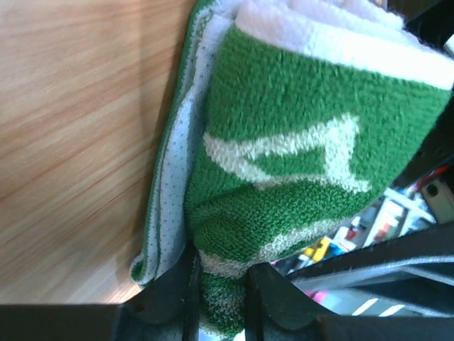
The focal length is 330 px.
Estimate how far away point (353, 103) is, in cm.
8.1
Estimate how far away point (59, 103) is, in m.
0.06
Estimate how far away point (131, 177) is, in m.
0.10
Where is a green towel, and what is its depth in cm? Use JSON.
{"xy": [327, 96], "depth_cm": 8.0}
